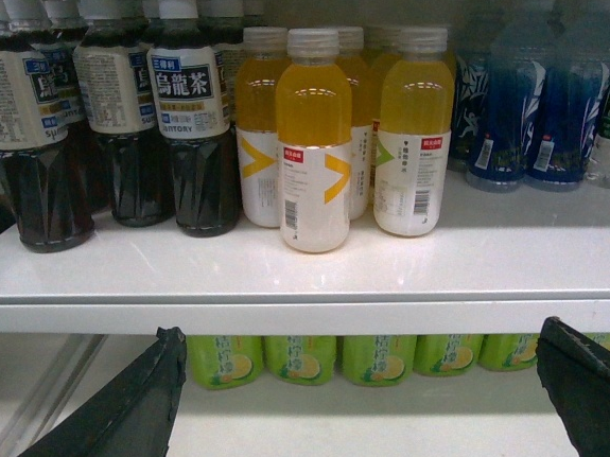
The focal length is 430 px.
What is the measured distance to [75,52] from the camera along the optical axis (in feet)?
1.240

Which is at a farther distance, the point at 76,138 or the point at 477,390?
the point at 477,390

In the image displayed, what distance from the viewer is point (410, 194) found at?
0.390 meters

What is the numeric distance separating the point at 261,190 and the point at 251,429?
309mm

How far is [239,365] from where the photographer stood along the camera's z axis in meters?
0.555

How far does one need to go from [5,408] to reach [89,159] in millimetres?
389

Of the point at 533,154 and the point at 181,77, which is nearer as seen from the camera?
the point at 181,77

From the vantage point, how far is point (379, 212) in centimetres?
41.6

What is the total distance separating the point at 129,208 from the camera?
1.428 feet

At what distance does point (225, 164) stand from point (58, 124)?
145 millimetres

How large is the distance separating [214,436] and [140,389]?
501 mm

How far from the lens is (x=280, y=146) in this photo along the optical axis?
0.357 m

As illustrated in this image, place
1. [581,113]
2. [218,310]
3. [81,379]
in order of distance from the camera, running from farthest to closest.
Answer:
[81,379], [581,113], [218,310]

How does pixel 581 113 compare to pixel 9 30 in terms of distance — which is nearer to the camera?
pixel 9 30

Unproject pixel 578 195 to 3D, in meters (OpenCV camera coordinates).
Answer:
(0.335, -0.040, 0.504)

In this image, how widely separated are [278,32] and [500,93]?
263 millimetres

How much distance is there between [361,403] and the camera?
21.62 inches

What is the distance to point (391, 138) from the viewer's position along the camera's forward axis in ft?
1.238

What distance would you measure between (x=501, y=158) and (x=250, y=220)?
30.5 centimetres

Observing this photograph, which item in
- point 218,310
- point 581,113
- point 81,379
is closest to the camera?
point 218,310

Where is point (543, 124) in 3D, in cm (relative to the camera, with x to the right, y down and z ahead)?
(28.5, -12.4, 49.5)

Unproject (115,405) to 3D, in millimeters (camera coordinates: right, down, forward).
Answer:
(-33, 31, 73)

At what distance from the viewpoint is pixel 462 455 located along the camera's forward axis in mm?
481
